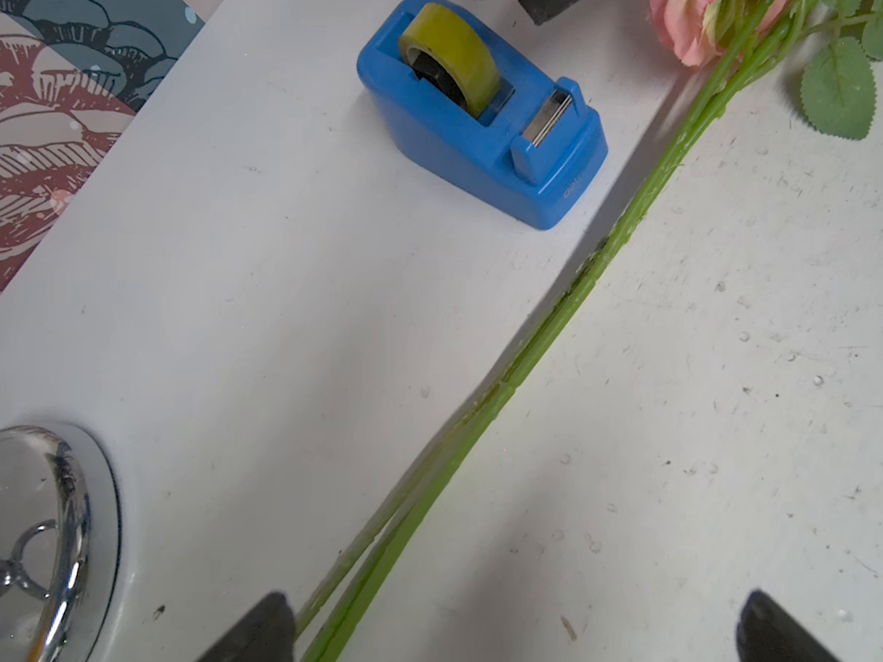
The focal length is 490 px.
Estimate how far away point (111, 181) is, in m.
0.34
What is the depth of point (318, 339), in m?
0.25
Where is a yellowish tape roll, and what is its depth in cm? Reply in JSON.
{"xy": [437, 37], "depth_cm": 20.5}
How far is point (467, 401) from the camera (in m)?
0.22
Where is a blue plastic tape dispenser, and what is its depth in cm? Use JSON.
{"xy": [505, 131], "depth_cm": 21.7}
